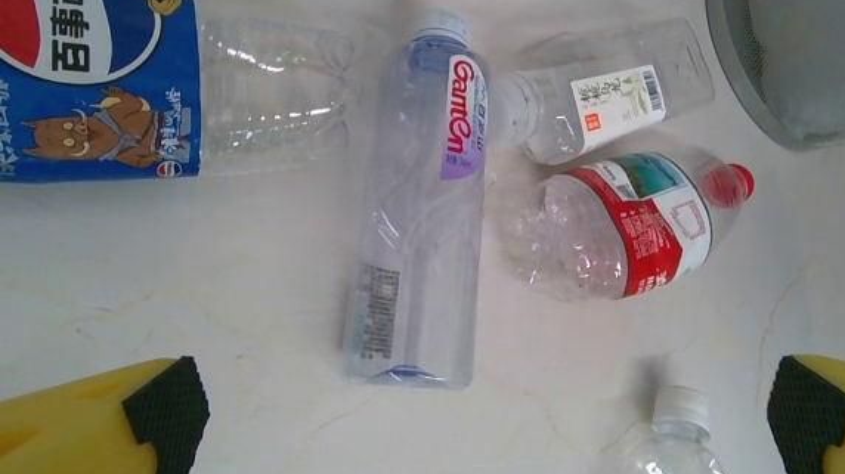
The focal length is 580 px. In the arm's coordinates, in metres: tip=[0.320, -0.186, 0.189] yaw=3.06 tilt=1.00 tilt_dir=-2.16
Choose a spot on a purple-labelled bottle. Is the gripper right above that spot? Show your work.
Purple-labelled bottle: pixel (421, 223)
Going straight down, the gripper lands at: (219, 397)
Offset right in the picture ~ 0.062 m
Offset up in the picture ~ 0.069 m
Picture right, in the arm's axes = (cos(yaw), sin(yaw)) = (cos(3.06), sin(3.06)) = (-0.997, 0.082)
Picture up, in the arm's axes = (-sin(yaw), cos(yaw)) = (-0.082, -0.997)
Move = offset right * picture right + offset up * picture up = 0.062 * (-0.997, 0.082) + 0.069 * (-0.082, -0.997) = (-0.067, -0.064) m
New position = tip + move = (0.320, -0.186) + (-0.067, -0.064) = (0.253, -0.250) m
Distance to move = sqrt((-0.067)**2 + (-0.064)**2) = 0.093 m
Lined up (within 0.02 m)? 0.093 >= 0.02, so no
